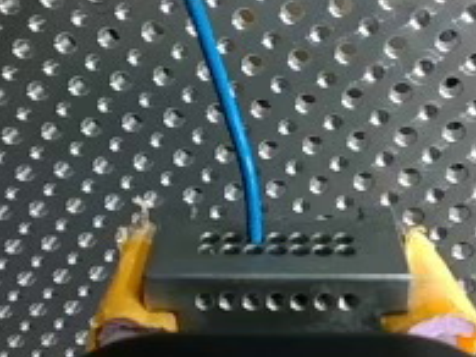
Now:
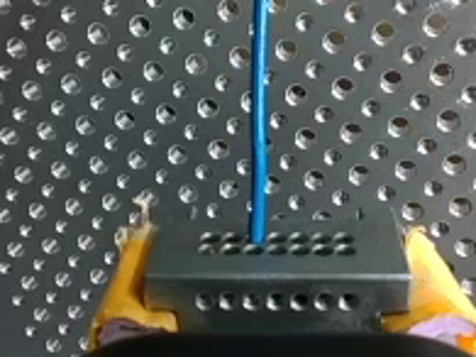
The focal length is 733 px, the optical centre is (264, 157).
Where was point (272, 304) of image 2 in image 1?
moved
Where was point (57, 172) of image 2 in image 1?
out of view
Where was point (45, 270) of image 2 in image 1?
out of view
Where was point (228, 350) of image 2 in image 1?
on the gripper
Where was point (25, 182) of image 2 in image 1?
out of view
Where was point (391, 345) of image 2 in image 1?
on the gripper
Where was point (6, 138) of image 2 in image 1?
out of view
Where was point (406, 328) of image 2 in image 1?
on the gripper
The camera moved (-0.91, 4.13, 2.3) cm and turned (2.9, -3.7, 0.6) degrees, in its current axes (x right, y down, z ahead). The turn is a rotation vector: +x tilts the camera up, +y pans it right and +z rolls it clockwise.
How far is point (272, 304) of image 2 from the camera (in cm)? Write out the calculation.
Same point in image 1: it moved, so can't triangulate
Depth ≈ 11.3 cm
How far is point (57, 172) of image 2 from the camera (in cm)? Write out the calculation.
Same point in image 1: out of view, so can't triangulate
Depth ≈ 35.2 cm
